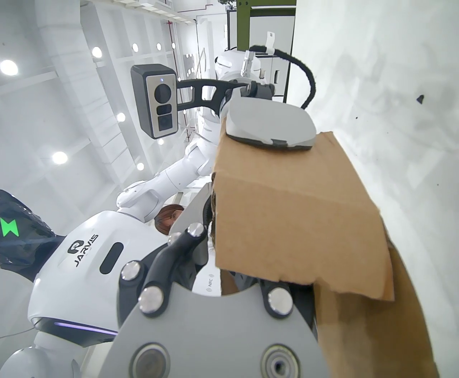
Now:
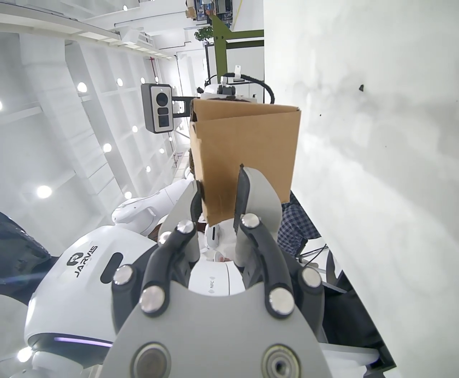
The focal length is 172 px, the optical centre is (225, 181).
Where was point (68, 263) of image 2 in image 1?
[69, 251]
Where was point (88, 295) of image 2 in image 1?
[87, 285]
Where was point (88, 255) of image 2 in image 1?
[88, 244]
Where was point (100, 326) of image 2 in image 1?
[99, 314]
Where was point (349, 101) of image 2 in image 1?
[402, 111]
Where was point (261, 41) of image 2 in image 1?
[292, 10]
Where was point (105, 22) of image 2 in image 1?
out of view
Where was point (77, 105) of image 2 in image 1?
[92, 71]
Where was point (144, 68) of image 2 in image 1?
[161, 32]
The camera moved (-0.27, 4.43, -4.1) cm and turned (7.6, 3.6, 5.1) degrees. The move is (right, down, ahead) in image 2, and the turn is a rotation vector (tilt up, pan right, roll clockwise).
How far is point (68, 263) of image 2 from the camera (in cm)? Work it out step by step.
Same point in image 1: (69, 251)
Lens distortion: too large to triangulate
Depth ≈ 33.5 cm
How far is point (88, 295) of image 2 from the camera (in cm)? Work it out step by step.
Same point in image 1: (87, 285)
Lens distortion: too large to triangulate
Depth ≈ 30.0 cm
